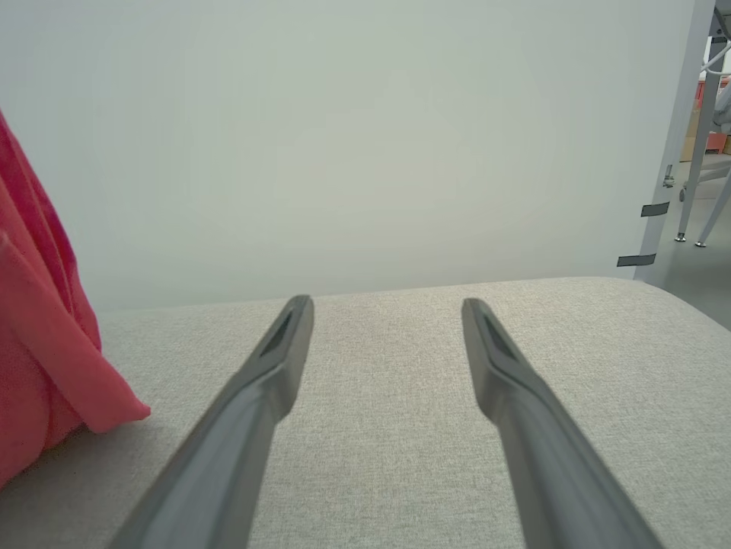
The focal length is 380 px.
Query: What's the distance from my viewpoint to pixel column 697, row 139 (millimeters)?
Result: 1384mm.
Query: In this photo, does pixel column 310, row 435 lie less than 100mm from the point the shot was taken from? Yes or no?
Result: no
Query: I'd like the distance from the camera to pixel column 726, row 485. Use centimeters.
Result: The camera is 20.8cm from pixel column 726, row 485.
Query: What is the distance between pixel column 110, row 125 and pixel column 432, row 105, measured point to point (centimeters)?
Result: My estimate is 50.3cm.
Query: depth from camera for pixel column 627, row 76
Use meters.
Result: Approximately 0.524m.
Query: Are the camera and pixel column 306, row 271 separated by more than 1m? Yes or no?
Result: no
